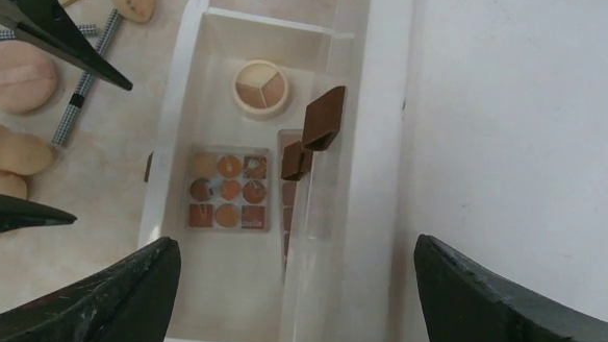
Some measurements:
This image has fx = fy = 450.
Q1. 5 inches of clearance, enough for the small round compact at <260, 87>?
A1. yes

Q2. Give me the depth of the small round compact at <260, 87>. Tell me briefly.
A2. Looks like 15.1 inches.

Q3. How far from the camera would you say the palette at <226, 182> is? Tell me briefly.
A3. 14.6 inches or so.

